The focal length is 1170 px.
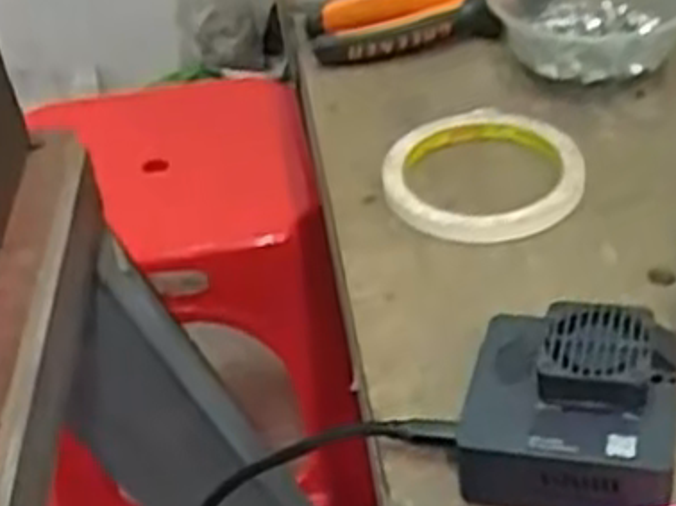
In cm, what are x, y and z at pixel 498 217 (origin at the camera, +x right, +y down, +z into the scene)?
(7.4, -1.7, 53.8)

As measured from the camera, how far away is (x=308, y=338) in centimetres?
105.4

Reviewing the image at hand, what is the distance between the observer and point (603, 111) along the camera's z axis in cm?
60.7

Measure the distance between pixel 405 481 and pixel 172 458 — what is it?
1.585ft

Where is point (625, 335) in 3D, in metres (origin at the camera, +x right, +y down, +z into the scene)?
(0.104, 0.030, 0.415)

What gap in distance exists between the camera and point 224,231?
1110 millimetres

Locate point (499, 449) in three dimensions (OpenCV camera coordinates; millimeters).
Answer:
(57, 69, 404)

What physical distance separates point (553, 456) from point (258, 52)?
126.5 cm

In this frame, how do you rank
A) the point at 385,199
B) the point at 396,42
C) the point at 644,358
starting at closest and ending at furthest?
the point at 644,358 → the point at 385,199 → the point at 396,42

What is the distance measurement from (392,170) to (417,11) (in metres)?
0.138

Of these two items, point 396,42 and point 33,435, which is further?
point 396,42

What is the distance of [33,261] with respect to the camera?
0.615 m

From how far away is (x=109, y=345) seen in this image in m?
0.767

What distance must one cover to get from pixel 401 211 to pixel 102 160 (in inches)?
21.40

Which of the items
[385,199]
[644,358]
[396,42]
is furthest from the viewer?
[396,42]

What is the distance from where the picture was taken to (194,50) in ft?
5.331

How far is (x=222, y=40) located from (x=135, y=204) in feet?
1.853

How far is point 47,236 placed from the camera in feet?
2.051

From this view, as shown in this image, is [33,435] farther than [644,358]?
Yes

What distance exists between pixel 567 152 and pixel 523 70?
78mm

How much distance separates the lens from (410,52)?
2.175ft

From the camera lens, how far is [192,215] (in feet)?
3.601
